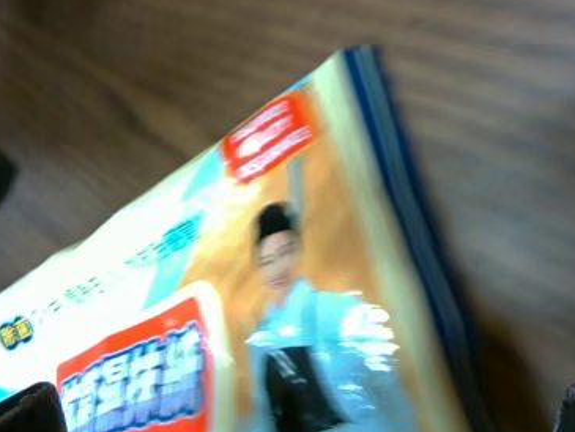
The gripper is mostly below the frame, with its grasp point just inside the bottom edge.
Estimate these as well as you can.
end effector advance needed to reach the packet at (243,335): 43 millimeters
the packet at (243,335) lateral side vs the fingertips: Left
